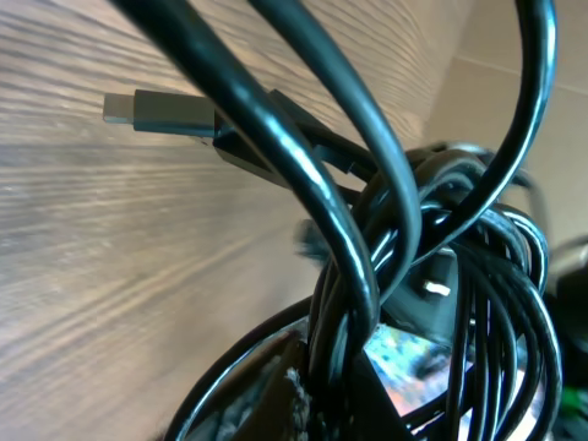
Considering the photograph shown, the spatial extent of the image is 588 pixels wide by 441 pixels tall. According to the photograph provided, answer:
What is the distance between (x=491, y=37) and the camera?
80.8cm

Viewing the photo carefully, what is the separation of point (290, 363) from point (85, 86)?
6.77 inches

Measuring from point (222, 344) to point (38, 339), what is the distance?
224 millimetres

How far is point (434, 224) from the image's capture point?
3.75 inches

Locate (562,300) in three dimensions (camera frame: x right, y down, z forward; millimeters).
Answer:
(162, 48, 224)

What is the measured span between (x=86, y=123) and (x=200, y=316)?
0.218 m

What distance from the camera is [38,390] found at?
245mm

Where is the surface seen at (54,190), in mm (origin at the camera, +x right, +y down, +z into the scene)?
(-114, -14, 202)

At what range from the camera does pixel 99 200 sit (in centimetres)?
22.6

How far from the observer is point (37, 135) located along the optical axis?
0.604 feet

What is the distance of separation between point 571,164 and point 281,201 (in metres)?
0.695

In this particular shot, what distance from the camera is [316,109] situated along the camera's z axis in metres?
0.398

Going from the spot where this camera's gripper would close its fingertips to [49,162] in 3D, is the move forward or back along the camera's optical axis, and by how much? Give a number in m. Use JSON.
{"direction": "forward", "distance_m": 0.099}

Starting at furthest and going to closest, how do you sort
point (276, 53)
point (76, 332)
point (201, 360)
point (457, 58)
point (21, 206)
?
point (457, 58) > point (201, 360) > point (276, 53) > point (76, 332) > point (21, 206)

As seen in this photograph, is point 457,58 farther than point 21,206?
Yes

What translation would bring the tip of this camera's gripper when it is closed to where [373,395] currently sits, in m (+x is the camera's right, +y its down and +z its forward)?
(0.005, -0.004, -0.028)

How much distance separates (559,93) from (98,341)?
89.6 cm

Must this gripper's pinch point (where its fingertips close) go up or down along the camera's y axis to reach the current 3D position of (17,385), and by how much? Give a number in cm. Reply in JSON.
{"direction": "down", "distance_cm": 5.6}

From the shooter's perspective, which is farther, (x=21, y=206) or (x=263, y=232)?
(x=263, y=232)

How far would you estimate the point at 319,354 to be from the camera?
3.29 inches

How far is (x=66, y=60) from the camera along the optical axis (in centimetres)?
18.1

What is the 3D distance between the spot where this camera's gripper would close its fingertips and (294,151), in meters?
0.060

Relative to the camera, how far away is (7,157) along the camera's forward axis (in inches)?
7.01

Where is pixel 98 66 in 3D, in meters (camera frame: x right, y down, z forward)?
(-0.090, -0.072, 0.194)

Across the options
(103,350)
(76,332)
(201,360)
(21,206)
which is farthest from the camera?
(201,360)

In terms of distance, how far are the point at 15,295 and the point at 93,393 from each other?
116mm

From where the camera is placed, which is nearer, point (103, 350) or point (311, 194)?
point (311, 194)
